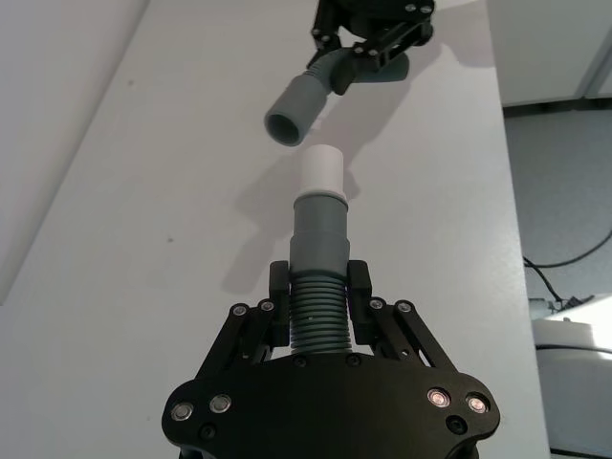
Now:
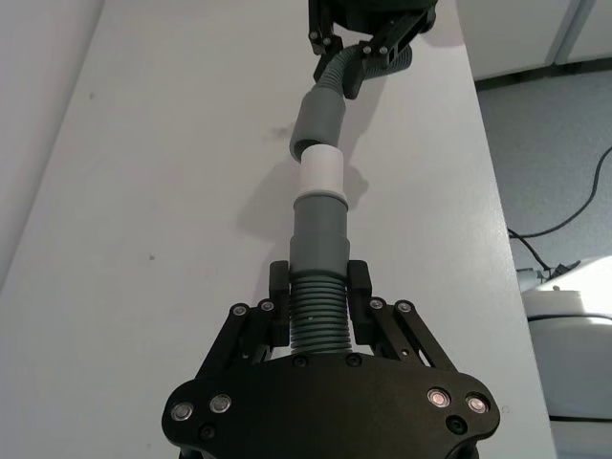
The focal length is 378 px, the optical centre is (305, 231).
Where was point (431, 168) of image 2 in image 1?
[450, 180]
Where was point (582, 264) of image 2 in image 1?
[596, 299]
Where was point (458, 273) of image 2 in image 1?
[467, 284]
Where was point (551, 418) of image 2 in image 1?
[551, 445]
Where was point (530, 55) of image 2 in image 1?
[559, 87]
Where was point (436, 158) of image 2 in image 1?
[456, 171]
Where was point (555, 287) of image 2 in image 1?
[565, 318]
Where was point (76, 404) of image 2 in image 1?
[84, 372]
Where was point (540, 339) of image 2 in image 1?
[546, 368]
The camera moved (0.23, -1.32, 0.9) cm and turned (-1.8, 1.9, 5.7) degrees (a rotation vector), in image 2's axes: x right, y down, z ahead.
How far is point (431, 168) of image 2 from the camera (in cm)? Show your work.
Match in image 1: (450, 180)
Lens distortion: small
Corrected for the turn = (450, 180) rotated by (1.8, -1.9, -5.7) degrees = (430, 155)
Disparity in y = 155 − 168 = -13 px
Pixels from centre = 155 − 231 = -76 px
Depth = (focal length × move down − pixels from centre × move ahead) ÷ disparity = (378 × (-1.32) − (-76) × 0.9) ÷ (-13) = (-498.96 − (-68.4)) ÷ (-13) = -430.56 ÷ (-13) = 33.1 cm
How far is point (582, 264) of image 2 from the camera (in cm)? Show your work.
Match in image 1: (596, 299)
Lens distortion: small
Corrected for the turn = (596, 299) rotated by (1.8, -1.9, -5.7) degrees = (580, 258)
Disparity in y = 258 − 264 = -6 px, too small to triangulate
Depth ≈ 74.1 cm
